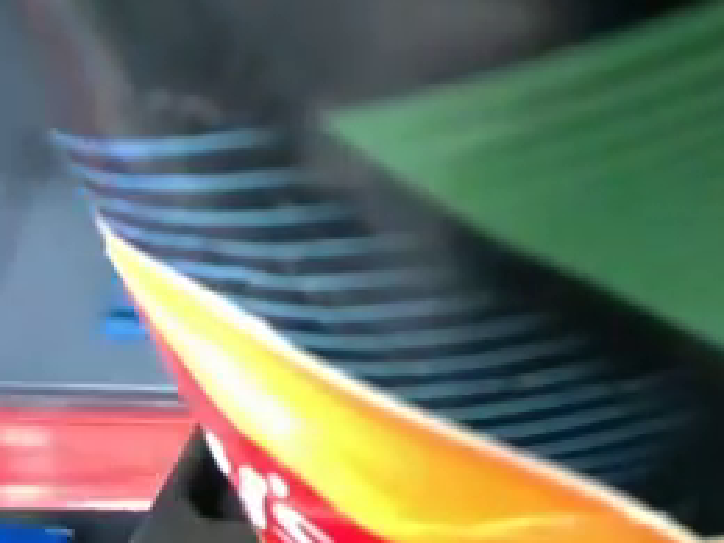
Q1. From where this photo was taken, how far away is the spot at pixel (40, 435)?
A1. 0.329 meters from the camera.

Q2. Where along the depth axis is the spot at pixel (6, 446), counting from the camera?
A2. Maybe 0.333 meters.

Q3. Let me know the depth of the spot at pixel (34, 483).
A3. About 0.338 meters from the camera.

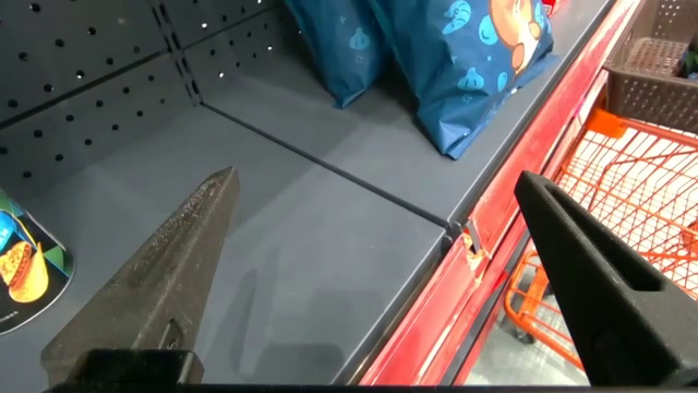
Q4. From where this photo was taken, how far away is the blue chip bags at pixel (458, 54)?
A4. 0.301 meters from the camera.

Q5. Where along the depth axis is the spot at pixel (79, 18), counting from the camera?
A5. Maybe 0.312 meters.

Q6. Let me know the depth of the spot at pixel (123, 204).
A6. About 0.320 meters from the camera.

